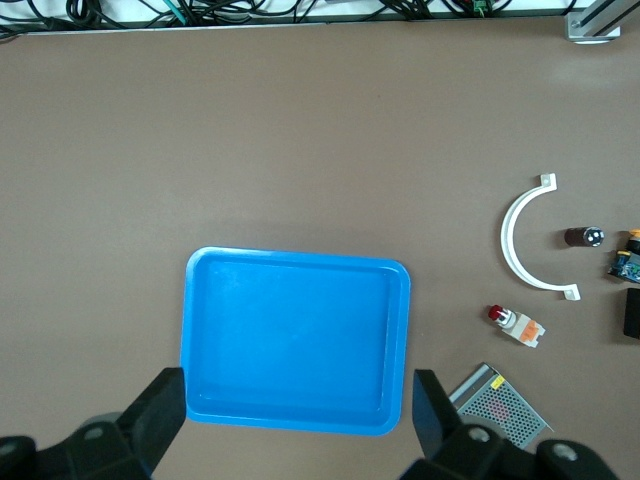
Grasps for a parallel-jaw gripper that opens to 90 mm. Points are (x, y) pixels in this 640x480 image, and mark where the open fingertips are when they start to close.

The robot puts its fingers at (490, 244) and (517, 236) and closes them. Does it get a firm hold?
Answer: Yes

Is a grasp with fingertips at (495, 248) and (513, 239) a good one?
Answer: Yes

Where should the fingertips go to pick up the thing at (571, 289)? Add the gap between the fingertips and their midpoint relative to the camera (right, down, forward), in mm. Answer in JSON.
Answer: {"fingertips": [[494, 250], [515, 245]], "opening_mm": 35, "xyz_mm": [282, 6, 599]}

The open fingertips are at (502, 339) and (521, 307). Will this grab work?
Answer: Yes

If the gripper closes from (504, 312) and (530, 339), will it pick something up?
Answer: No

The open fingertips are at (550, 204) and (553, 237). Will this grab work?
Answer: No

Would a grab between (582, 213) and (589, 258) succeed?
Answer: Yes

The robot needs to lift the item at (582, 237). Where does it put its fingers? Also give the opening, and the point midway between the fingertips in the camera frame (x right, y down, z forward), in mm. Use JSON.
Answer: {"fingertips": [[579, 221], [580, 252]], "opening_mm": 47, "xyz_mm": [392, -11, 585]}

